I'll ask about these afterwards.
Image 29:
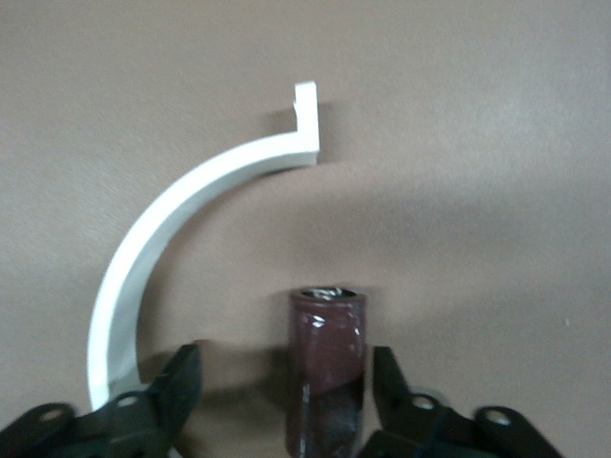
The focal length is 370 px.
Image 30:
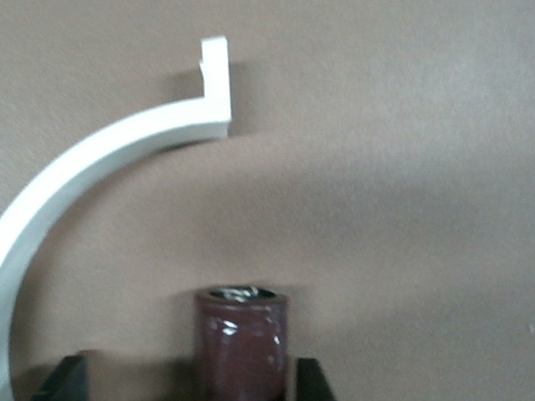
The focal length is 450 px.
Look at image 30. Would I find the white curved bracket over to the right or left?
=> left
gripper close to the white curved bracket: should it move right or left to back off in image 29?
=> right
